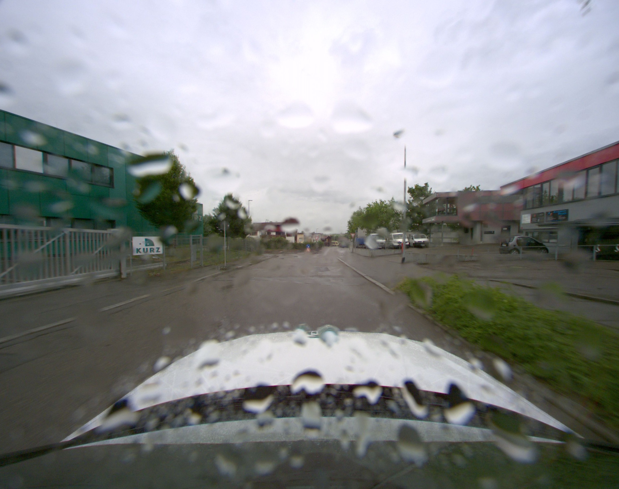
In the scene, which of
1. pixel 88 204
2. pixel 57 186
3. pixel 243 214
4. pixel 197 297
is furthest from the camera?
pixel 243 214

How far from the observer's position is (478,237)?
97.0ft

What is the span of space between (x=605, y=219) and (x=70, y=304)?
22989 mm

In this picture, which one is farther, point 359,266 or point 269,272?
point 359,266

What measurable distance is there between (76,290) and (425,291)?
36.0 ft

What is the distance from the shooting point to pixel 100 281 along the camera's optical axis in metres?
9.45

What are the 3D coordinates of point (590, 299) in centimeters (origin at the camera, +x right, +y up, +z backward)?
(619, -125, -518)

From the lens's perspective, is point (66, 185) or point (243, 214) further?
point (243, 214)

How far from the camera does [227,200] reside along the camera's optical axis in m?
27.7

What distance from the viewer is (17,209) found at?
13.3 metres

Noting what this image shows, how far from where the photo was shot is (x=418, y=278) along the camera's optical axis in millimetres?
7032

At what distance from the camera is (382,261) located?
1843cm

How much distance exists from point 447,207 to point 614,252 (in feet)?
57.0

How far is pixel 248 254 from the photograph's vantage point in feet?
86.2

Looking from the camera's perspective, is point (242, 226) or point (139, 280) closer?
point (139, 280)

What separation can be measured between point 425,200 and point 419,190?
331cm

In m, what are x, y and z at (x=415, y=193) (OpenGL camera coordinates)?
(17.14, 8.27, -38.87)

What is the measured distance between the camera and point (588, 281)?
6.97 m

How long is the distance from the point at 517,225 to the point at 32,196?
44.3 meters

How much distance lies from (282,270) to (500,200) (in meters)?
29.2

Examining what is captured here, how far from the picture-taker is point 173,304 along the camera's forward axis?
6.21 metres

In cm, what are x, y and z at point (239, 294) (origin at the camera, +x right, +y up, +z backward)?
(-235, -159, -731)

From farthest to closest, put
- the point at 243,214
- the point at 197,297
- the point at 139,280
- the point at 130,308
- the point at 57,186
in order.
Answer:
the point at 243,214 > the point at 57,186 > the point at 139,280 > the point at 197,297 > the point at 130,308
